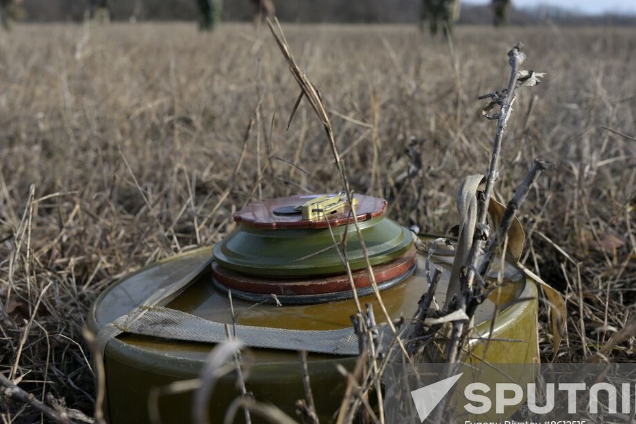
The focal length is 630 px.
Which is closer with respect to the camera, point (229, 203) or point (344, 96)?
point (229, 203)

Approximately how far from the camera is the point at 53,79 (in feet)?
15.3

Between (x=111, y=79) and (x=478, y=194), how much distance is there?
3737 mm

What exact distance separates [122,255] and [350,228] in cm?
97

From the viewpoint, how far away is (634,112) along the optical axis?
289cm

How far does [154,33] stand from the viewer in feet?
29.1

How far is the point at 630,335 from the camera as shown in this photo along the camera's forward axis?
1001mm

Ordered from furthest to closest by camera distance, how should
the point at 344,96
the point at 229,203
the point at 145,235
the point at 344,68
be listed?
the point at 344,68, the point at 344,96, the point at 229,203, the point at 145,235

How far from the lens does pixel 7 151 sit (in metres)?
3.15

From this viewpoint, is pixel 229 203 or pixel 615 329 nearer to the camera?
pixel 615 329

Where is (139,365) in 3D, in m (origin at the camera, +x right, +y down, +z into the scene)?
(-0.31, 0.27, 1.15)

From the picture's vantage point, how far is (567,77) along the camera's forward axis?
3901 mm

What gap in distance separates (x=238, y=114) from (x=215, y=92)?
32cm

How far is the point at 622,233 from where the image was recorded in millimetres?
2051

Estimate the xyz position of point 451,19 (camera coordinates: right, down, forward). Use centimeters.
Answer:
(197, -283, 908)

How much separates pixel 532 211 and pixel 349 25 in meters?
18.5

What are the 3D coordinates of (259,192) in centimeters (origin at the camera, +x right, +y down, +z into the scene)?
(-21, -7, 233)

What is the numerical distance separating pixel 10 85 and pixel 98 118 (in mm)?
1025

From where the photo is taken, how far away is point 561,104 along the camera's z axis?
2.74 metres

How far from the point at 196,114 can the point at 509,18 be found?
14719 millimetres

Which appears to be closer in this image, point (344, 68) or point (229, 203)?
point (229, 203)

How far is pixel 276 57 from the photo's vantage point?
15.0 ft

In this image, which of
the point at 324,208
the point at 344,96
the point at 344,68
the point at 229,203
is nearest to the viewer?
the point at 324,208
